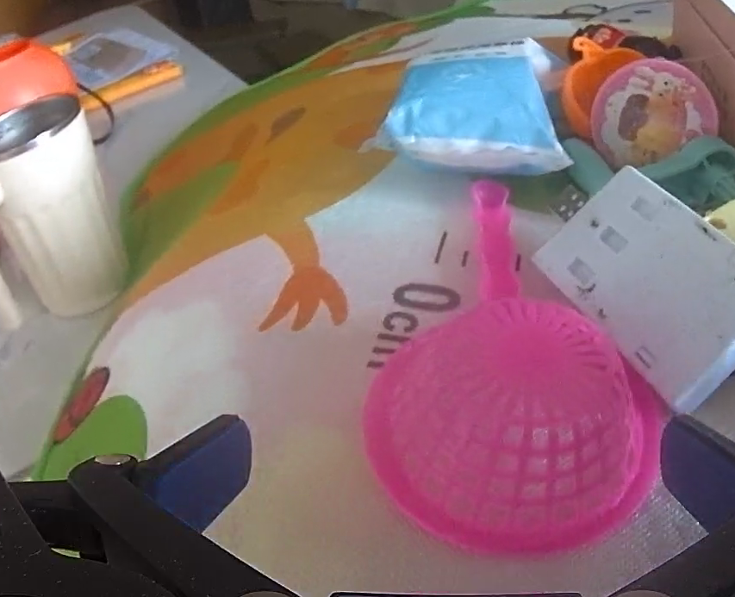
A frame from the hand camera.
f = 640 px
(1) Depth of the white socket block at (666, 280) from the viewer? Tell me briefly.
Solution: Relative to the camera, the white socket block at (666, 280) sits at a depth of 17.8cm.
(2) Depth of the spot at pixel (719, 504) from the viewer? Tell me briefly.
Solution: Relative to the camera, the spot at pixel (719, 504) sits at a depth of 10.0cm.
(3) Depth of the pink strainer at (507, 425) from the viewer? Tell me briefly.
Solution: Relative to the camera, the pink strainer at (507, 425) sits at a depth of 15.1cm.
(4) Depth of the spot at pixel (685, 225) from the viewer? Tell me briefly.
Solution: Relative to the camera, the spot at pixel (685, 225) sits at a depth of 18.2cm.
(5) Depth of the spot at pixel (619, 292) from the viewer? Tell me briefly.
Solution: Relative to the camera, the spot at pixel (619, 292) sits at a depth of 18.8cm.
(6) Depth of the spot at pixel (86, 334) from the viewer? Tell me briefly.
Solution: Relative to the camera, the spot at pixel (86, 334) sits at a depth of 41.7cm.
